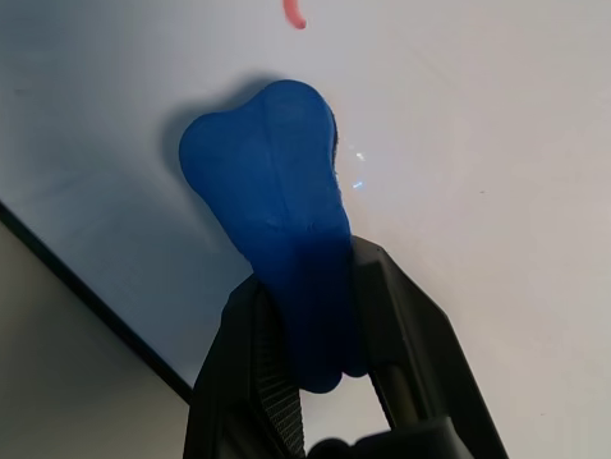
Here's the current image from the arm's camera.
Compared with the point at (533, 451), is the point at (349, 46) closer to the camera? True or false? True.
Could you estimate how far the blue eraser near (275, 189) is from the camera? Maybe 0.124 m.
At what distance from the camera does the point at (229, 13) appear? Looks like 0.139 m.
